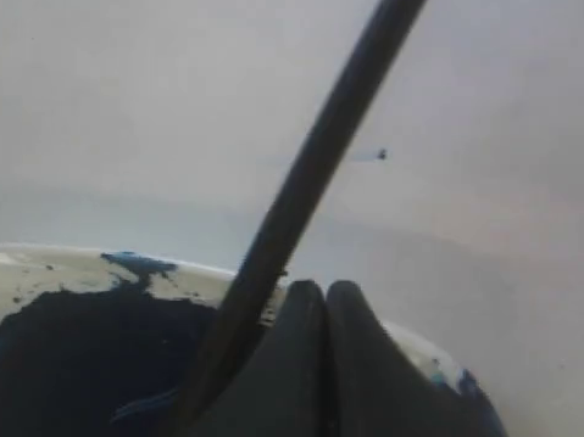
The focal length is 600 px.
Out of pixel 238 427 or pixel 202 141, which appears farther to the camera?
pixel 202 141

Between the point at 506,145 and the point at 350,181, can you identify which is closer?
the point at 506,145

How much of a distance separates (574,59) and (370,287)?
0.279 feet

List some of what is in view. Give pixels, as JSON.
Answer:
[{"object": "brush", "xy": [328, 145]}]

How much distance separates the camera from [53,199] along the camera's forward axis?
0.233 m

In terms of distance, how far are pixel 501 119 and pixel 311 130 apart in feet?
0.179

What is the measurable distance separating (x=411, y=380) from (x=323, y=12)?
0.426 feet

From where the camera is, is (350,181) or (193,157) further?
(193,157)

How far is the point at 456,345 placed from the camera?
172mm

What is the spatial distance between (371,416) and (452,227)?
0.103 metres

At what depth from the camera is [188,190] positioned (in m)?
0.207

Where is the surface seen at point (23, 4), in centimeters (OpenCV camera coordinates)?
(-10.4, -8.3, 23.3)

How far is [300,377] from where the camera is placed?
0.280ft

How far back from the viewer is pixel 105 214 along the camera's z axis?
223 mm

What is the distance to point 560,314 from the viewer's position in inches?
6.26

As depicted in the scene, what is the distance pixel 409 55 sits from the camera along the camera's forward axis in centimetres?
17.0

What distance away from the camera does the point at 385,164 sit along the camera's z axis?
176 mm

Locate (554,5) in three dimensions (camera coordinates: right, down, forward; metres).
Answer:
(0.069, -0.056, 0.153)
